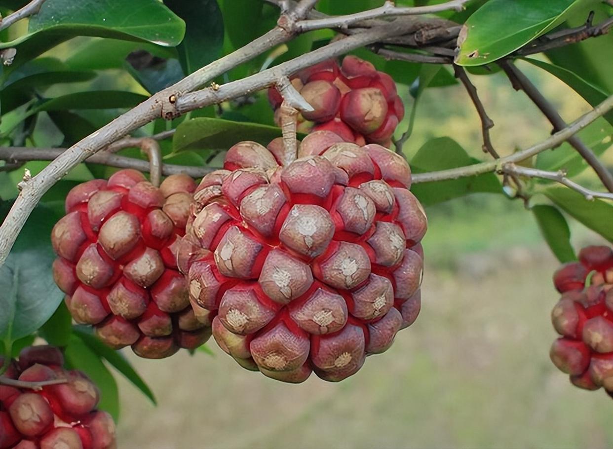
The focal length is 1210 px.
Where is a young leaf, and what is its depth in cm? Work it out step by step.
Position in the image: (220, 134)
Edge pixels: (173, 136), (299, 136)
Apparent size = 299 - 173 = 126 px
Real size ≈ 4.8 cm
Distance = focal length * real size / apparent size = 1210 * 4.8 / 126 = 46.1 cm
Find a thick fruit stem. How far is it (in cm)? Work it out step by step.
Position in the image: (288, 131)
Edge pixels: (286, 101), (290, 163)
Apparent size = sqrt((290 - 286)^2 + (163 - 101)^2) = 62 px
Real size ≈ 2.2 cm
Distance = focal length * real size / apparent size = 1210 * 2.2 / 62 = 42.9 cm
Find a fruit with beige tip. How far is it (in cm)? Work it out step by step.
Position in the image: (305, 256)
Edge pixels: (220, 347), (397, 155)
Apparent size = sqrt((397 - 220)^2 + (347 - 155)^2) = 261 px
Real size ≈ 8.4 cm
Distance = focal length * real size / apparent size = 1210 * 8.4 / 261 = 38.9 cm
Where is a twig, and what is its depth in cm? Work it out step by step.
Position in the image: (285, 68)
Edge pixels: (176, 109), (401, 24)
Apparent size = sqrt((401 - 176)^2 + (109 - 24)^2) = 241 px
Real size ≈ 8.4 cm
Distance = focal length * real size / apparent size = 1210 * 8.4 / 241 = 42.2 cm
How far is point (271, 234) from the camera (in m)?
0.388
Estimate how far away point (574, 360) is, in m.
0.533
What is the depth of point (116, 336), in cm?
45.4
